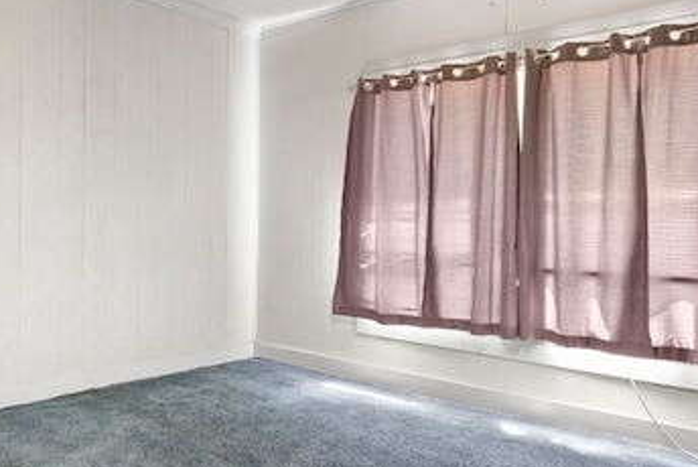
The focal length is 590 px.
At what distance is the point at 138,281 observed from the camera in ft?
11.9

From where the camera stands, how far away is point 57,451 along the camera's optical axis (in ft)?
7.91

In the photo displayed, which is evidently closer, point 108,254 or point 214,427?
point 214,427

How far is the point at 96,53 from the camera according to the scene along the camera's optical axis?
3.35m

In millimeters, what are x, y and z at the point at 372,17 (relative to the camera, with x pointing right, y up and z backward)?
(127, 1419, -3956)

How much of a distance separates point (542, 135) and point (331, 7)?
1749mm

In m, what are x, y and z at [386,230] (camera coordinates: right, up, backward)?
(0.21, 0.02, -3.78)

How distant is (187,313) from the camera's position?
396 cm

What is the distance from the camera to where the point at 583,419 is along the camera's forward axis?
319cm

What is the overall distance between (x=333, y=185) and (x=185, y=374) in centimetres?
161

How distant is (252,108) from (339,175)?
0.96 m

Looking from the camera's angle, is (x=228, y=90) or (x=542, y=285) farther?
(x=228, y=90)

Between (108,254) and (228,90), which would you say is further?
(228,90)

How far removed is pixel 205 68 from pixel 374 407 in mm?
2519

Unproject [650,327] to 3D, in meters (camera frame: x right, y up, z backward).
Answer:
(1.34, -0.43, -2.95)

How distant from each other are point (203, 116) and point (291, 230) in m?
1.02

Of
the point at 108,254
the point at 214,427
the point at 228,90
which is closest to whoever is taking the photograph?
the point at 214,427

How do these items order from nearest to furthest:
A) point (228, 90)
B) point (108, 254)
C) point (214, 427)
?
point (214, 427)
point (108, 254)
point (228, 90)

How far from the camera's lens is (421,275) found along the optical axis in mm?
3650

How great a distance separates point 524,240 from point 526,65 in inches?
36.2

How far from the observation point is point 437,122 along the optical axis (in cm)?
359

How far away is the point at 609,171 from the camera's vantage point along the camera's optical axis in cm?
306

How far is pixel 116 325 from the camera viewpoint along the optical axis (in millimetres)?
3493
